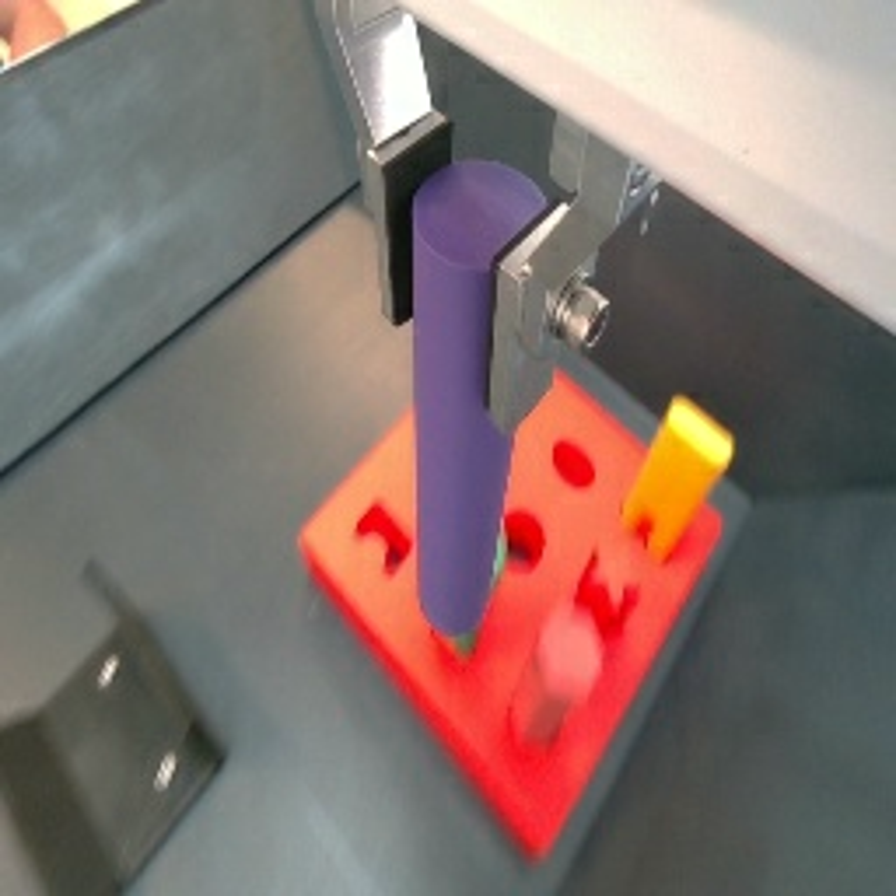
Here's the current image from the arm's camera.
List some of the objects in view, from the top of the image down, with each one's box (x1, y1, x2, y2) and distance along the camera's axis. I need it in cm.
red shape sorter board: [298, 374, 721, 858], 45.8 cm
yellow block: [623, 396, 735, 560], 33.3 cm
black metal bracket: [0, 564, 224, 896], 37.2 cm
pink cylinder peg: [511, 606, 602, 746], 26.6 cm

